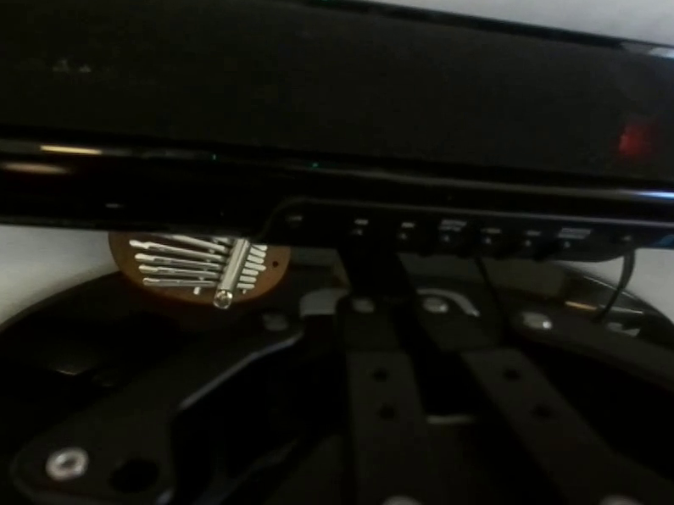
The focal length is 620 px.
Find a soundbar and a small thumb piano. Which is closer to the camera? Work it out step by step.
Soundbar: pixel (182, 65), depth ~ 15.5 cm
Small thumb piano: pixel (201, 271), depth ~ 22.9 cm
Depths: 15.5 < 22.9
Answer: soundbar
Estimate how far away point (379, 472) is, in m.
0.074
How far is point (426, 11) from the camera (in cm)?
19.8
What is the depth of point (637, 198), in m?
0.175
